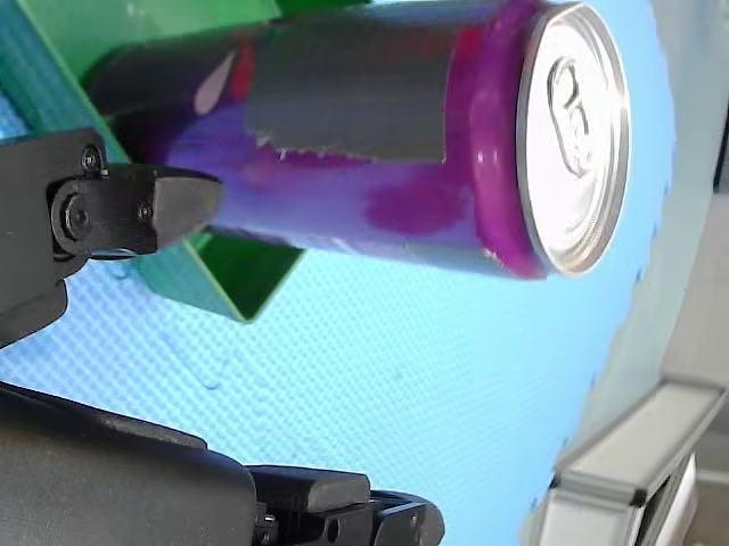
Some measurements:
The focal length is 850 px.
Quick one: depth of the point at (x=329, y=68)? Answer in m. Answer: Close to 0.172 m.
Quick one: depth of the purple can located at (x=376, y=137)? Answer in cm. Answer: Maybe 16.4 cm.
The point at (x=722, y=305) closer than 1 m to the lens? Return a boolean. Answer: false
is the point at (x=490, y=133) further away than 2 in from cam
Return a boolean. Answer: true
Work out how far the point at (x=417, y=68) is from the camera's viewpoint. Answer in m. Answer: The depth is 0.157 m.
